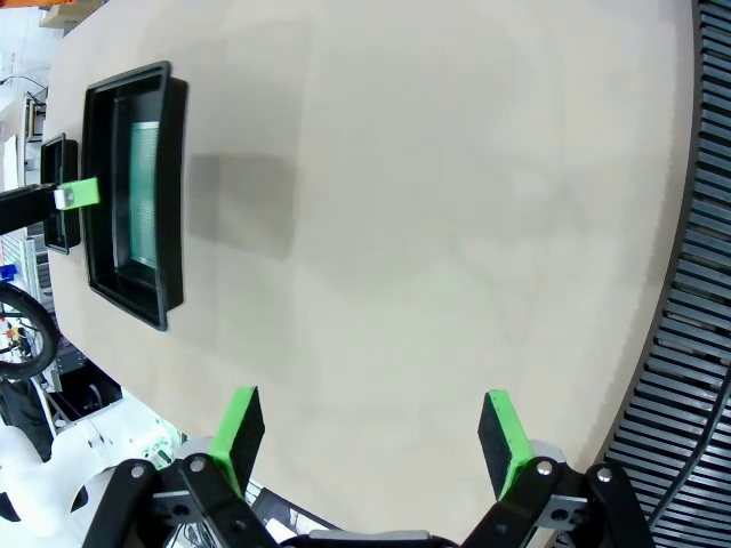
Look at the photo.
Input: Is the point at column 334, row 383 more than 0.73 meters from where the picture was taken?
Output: Nope
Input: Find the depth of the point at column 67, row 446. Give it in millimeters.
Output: 600
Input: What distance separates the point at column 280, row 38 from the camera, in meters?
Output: 0.280
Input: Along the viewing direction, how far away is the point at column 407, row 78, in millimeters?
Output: 240
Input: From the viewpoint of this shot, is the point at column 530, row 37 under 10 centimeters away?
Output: Nope
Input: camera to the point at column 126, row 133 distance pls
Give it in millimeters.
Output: 292
